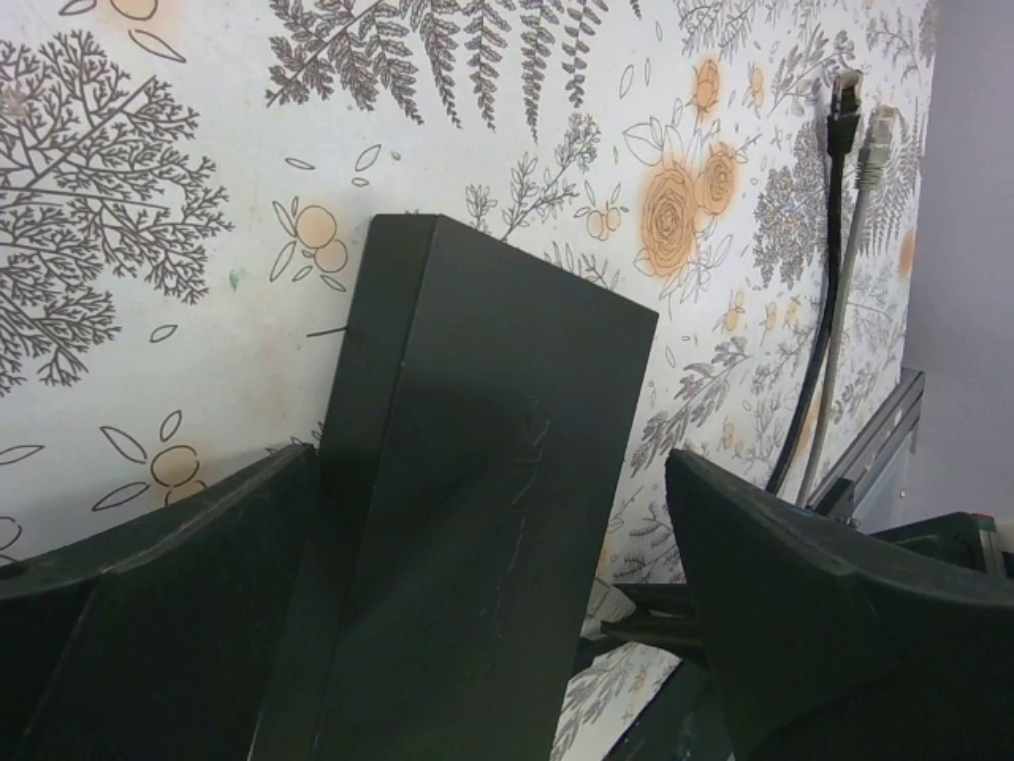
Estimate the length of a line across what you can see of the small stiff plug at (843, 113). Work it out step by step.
Real size ≈ 4.3 cm
Endpoints: (840, 153), (848, 71)
Size in pixels = sqrt((848 - 840)^2 + (153 - 71)^2) = 82 px
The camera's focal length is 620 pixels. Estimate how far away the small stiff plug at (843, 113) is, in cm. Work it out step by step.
Depth = focal length * real size / size in pixels = 620 * 4.3 / 82 = 32.5 cm
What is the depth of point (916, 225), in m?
0.501
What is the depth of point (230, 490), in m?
0.111
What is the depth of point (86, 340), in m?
0.115
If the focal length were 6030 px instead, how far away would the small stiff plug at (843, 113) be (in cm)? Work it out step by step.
Depth = focal length * real size / size in pixels = 6030 * 4.3 / 82 = 316.2 cm
